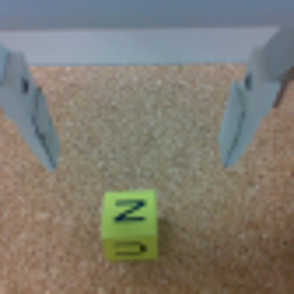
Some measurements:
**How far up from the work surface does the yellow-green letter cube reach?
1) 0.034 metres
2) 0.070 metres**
1

